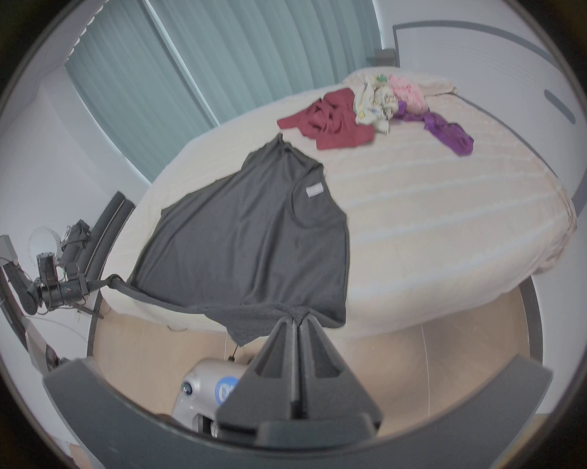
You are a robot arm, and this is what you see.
<question>Estimate depth: the spot at pixel <212, 189>.</question>
<answer>about 44.4 cm</answer>
<question>depth from camera for the spot at pixel <395, 315></question>
<answer>about 19.0 cm</answer>
<question>At what distance from the camera does the spot at pixel <370, 202> appear?</question>
<answer>about 25.8 cm</answer>
<question>Estimate the camera's range to the spot at pixel <221, 119>.</question>
<answer>about 136.7 cm</answer>
<question>Of the two, the spot at pixel <253, 230> and the spot at pixel <211, 222>, which is closest to the camera?</question>
<answer>the spot at pixel <253, 230></answer>
<question>camera to the spot at pixel <408, 353> distance pls</question>
<answer>about 38.5 cm</answer>
<question>Checking: how far is the spot at pixel <221, 119> from the spot at pixel <395, 315>?</question>
<answer>about 200.4 cm</answer>
